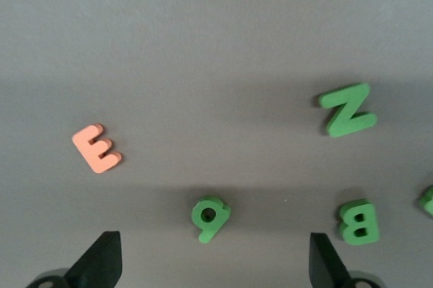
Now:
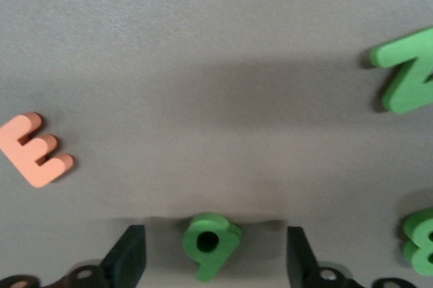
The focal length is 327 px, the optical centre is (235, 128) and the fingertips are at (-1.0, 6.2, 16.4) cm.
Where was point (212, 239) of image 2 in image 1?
[211, 213]
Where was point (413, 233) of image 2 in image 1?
[344, 216]
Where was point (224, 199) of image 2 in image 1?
[220, 186]
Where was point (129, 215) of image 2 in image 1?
[156, 194]
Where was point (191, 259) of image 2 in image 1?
[196, 226]
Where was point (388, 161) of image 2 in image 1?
[329, 168]
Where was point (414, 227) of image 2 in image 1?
[345, 212]
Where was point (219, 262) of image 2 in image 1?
[215, 229]
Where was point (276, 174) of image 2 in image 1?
[256, 172]
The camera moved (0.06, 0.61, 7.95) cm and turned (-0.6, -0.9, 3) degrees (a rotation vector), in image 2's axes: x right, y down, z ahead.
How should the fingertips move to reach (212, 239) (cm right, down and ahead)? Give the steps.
In image 1: (211, 213)
Lens distortion: small
Corrected for the turn = (211, 213) rotated by (0.6, 0.9, -3) degrees = (221, 210)
Shift in y = 210 - 239 = -29 px
Pixels from centre = 210 - 128 = 82 px
Depth = (focal length * move down - pixels from centre * move ahead) / shift = (327 * 0.61 - 82 * 7.95) / (-29) = (199.47 - 651.9) / (-29) = -452.43 / (-29) = 15.6 cm
Right of the camera = (x - centre x) * depth / focal length = (212 - 235) * 15.6 / 327 = -1.1 cm
Down from the camera = (y - centre y) * depth / focal length = (239 - 128) * 15.6 / 327 = 5.3 cm
From the fingertips = (right, down, depth) - fingertips = (-1.1, 5.3, 15.6) - (-1.0, 6.2, 16.4) = (-0.1, -0.9, -0.8) cm
Would closing now pinch that exact spot? yes
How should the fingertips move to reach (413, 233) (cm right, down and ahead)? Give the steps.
In image 1: (344, 216)
Lens distortion: small
Corrected for the turn = (344, 216) rotated by (0.6, 0.9, -3) degrees = (354, 207)
Shift in x = 354 - 413 = -59 px
Pixels from centre = 354 - 235 = 119 px
Depth = (focal length * move right - pixels from centre * move ahead) / shift = (327 * 0.06 - 119 * 7.95) / (-59) = (19.62 - 946.05) / (-59) = -926.43 / (-59) = 15.7 cm
Right of the camera = (x - centre x) * depth / focal length = (413 - 235) * 15.7 / 327 = 8.5 cm
Down from the camera = (y - centre y) * depth / focal length = (233 - 128) * 15.7 / 327 = 5.0 cm
From the fingertips = (right, down, depth) - fingertips = (8.5, 5.0, 15.7) - (-1.0, 6.2, 16.4) = (9.5, -1.2, -0.7) cm
Would closing now pinch that exact spot? no
